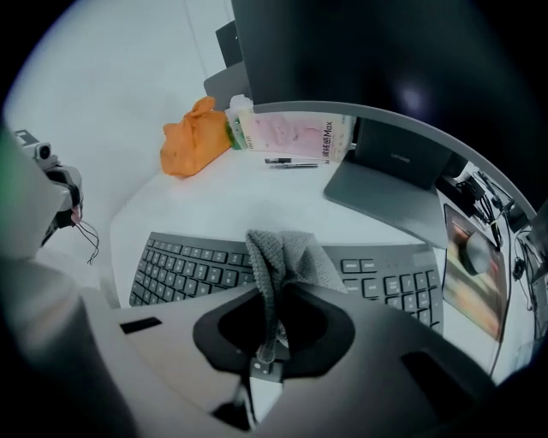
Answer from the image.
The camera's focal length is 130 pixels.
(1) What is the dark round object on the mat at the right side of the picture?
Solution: It looks like a computer mouse.
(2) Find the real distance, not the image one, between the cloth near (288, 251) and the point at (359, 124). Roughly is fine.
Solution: About 10 inches.
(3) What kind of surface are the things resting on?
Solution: They are resting on a white desk or tabletop.
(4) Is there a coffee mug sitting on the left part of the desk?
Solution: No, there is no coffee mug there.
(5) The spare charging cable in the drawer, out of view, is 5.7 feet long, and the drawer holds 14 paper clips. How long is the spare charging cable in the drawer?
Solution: The spare charging cable is 5.7 feet long.
